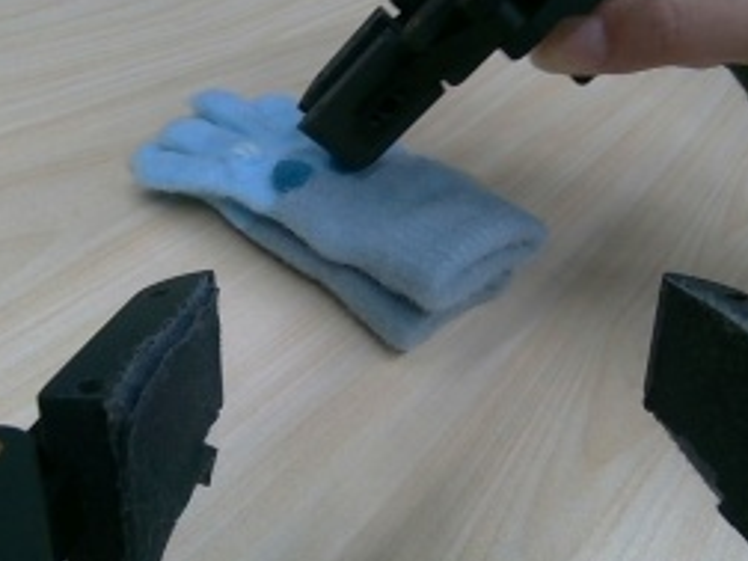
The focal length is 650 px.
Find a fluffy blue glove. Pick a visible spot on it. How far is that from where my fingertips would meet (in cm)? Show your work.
Where the fingertips would meet: at (438, 310), depth ≈ 11.2 cm
Fluffy blue glove: at (414, 241), depth ≈ 18.8 cm
Forward = object depth - fingertip depth = 18.8 - 11.2 = 7.6 cm
Right of the fingertips ≈ 0.0 cm
Down from the fingertips ≈ -1.5 cm
Distance = √(forward² + right² + down²) = √(7.6² + 0.0² + (-1.5)²) = 7.7 cm
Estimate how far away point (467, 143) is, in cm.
28.7
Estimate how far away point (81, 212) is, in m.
0.208
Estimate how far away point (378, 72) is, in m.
0.175
